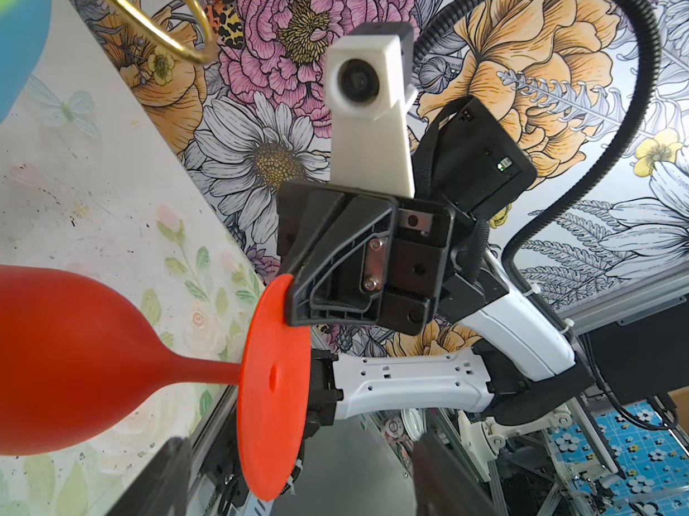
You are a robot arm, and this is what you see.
In a straight line, how far is the stem located at (203,372) from the fingertips, in cm? 7.0 cm.
